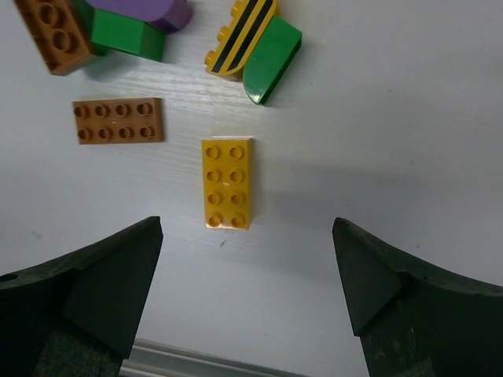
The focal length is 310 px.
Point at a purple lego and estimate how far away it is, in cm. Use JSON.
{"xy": [170, 16], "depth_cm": 18.4}
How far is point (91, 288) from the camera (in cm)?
8.8
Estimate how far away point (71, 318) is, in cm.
7.9
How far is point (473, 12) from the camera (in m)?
0.187
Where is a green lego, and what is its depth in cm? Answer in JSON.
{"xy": [280, 42], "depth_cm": 17.5}
